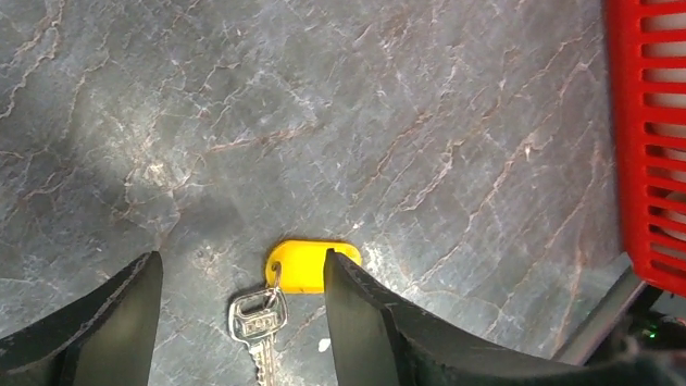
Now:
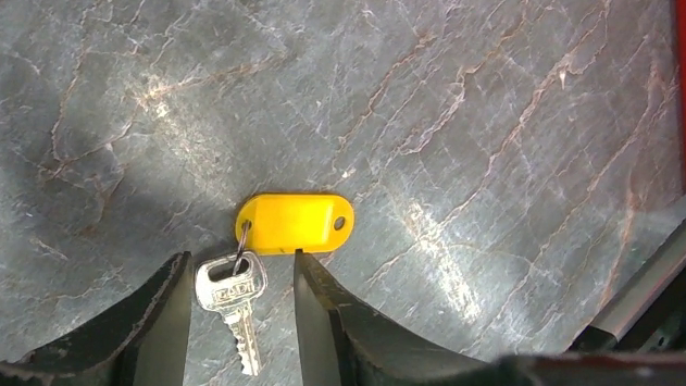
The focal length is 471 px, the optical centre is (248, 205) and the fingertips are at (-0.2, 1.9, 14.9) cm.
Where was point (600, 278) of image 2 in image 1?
[555, 325]
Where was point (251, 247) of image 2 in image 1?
[277, 285]
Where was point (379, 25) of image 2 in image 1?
[389, 103]
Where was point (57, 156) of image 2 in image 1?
[127, 199]
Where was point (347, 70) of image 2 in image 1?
[362, 138]
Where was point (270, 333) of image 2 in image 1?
[285, 363]
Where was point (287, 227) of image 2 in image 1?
[307, 269]
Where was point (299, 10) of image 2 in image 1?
[329, 88]
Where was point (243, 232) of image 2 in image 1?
[271, 272]
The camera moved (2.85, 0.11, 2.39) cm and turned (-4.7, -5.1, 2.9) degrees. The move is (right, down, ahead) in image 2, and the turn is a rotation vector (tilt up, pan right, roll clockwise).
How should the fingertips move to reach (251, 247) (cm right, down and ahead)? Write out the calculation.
Match in image 1: (277, 285)
Lens distortion: small
Without the rotation = (277, 285) rotated by (4.7, 5.1, -2.9) degrees = (322, 244)
Shift in x = 322 − 251 = 71 px
Pixels from centre = 322 − 248 = 74 px
Depth = (focal length × move right − pixels from centre × move ahead) / shift = (471 × 2.85 − 74 × 2.39) / 71 = (1342.35 − 176.86) / 71 = 1165.49 / 71 = 16.4 cm
Right of the camera = (x − centre x) × depth / focal length = (251 − 248) × 16.4 / 471 = 0.1 cm
Down from the camera = (y − centre y) × depth / focal length = (247 − 205) × 16.4 / 471 = 1.5 cm
From the fingertips = (right, down, depth) − fingertips = (0.1, 1.5, 16.4) − (-0.2, 1.9, 14.9) = (0.3, -0.4, 1.5) cm
Would the fingertips close on that exact spot? maybe
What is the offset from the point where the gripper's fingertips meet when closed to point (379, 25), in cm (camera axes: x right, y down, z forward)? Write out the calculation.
Match in image 1: (389, 103)
Lens distortion: small
Without the rotation = (389, 103) rotated by (4.7, 5.1, -2.9) degrees = (433, 49)
Shift in x = 433 − 379 = 54 px
Pixels from centre = 433 − 248 = 185 px
Depth = (focal length × move right − pixels from centre × move ahead) / shift = (471 × 2.85 − 185 × 2.39) / 54 = (1342.35 − 442.15) / 54 = 900.2 / 54 = 16.7 cm
Right of the camera = (x − centre x) × depth / focal length = (379 − 248) × 16.7 / 471 = 4.6 cm
Down from the camera = (y − centre y) × depth / focal length = (25 − 205) × 16.7 / 471 = -6.4 cm
From the fingertips = (right, down, depth) − fingertips = (4.6, -6.4, 16.7) − (-0.2, 1.9, 14.9) = (4.8, -8.3, 1.8) cm
Would the fingertips close on that exact spot? no
